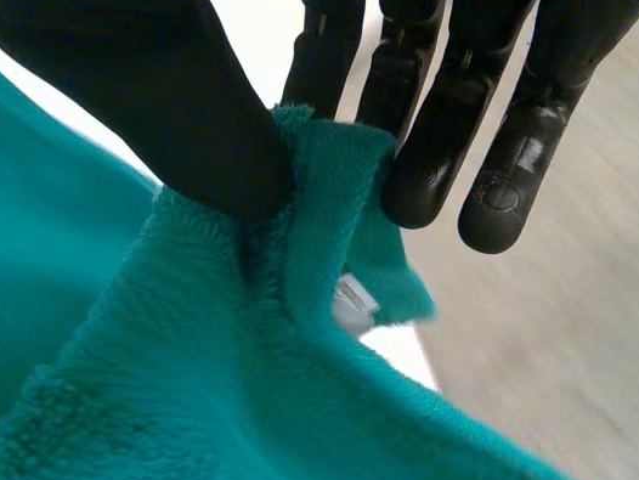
viewer distance to the surface at (x=544, y=377) (cm): 54.6
the surface at (x=487, y=320) camera range (cm): 60.4
measured depth of the surface at (x=546, y=304) (cm): 56.9
estimated 3D distance, the surface at (x=470, y=383) to the surface at (x=555, y=182) (cm): 28.0
the surface at (x=532, y=411) z-depth (cm): 54.2
the surface at (x=555, y=182) depth (cm): 60.5
